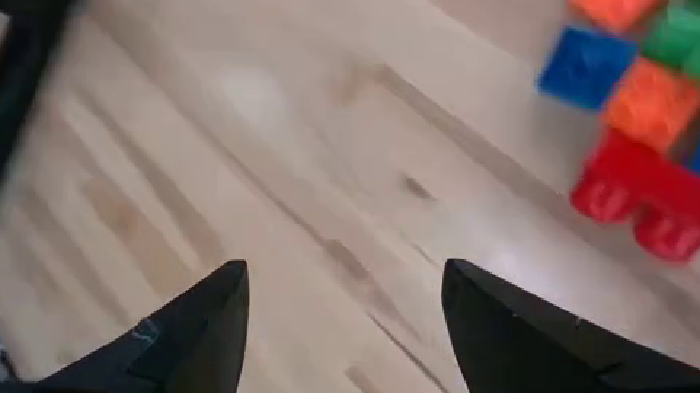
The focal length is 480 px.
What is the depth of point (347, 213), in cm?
31.4
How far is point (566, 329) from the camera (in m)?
0.072
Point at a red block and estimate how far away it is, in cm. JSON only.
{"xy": [626, 163], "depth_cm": 20.9}
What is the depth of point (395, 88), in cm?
29.5
